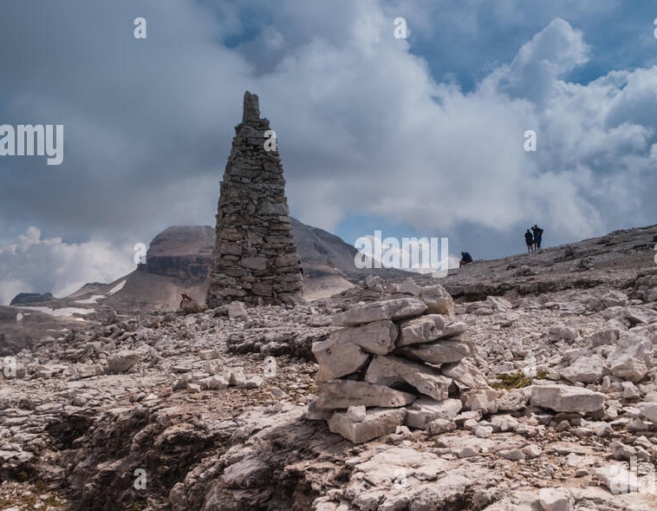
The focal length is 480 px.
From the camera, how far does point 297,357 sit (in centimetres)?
1137

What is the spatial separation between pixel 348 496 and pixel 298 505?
97cm

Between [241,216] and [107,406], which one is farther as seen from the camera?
[241,216]

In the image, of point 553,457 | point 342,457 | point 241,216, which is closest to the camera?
point 553,457

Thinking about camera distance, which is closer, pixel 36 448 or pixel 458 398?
pixel 458 398

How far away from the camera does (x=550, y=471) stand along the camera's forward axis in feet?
14.6

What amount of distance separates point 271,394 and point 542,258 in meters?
25.9

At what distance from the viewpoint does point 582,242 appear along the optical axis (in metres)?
33.7

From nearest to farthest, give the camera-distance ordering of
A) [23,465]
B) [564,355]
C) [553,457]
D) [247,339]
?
[553,457], [564,355], [23,465], [247,339]

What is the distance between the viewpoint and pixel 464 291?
70.0 ft

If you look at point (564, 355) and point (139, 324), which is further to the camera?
point (139, 324)

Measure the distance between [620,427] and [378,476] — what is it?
2.96 m

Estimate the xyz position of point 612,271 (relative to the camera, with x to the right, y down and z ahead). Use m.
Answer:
(12.25, 0.72, 18.85)

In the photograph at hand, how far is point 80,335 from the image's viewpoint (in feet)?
64.1

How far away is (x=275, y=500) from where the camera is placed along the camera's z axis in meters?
6.03

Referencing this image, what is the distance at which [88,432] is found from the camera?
1014cm

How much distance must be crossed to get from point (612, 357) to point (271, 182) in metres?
20.3

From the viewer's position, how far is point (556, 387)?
5.84m

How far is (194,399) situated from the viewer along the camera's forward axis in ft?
30.9

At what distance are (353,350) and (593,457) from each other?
3.45 m

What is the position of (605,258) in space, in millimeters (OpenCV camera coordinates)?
(15092, 199, 23905)

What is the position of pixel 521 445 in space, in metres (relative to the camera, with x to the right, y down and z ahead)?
(2.24, 2.21, 5.08)

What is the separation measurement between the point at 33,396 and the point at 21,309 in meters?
56.3
